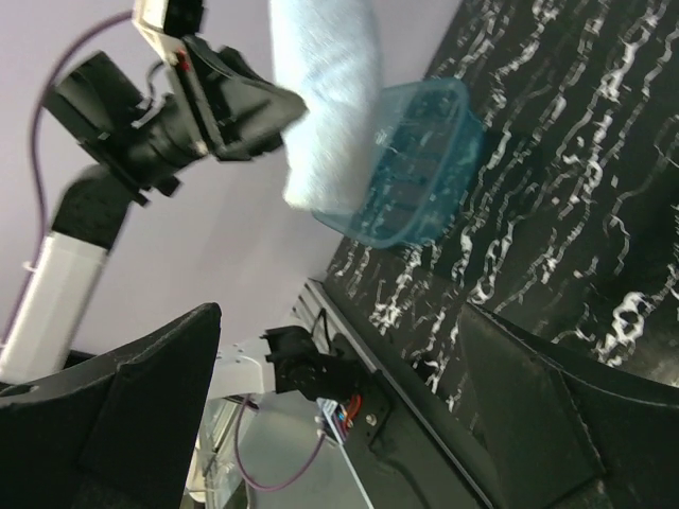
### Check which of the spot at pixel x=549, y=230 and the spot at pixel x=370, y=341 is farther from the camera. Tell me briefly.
Farther: the spot at pixel x=370, y=341

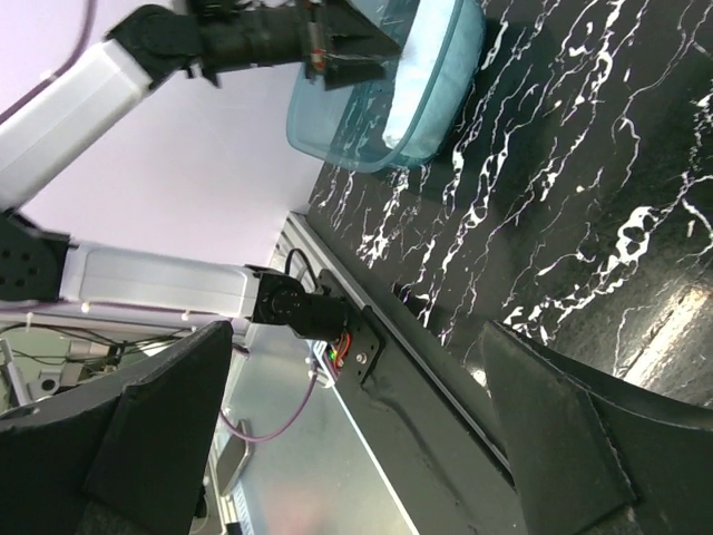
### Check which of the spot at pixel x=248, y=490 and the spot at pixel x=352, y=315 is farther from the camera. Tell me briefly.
Farther: the spot at pixel x=248, y=490

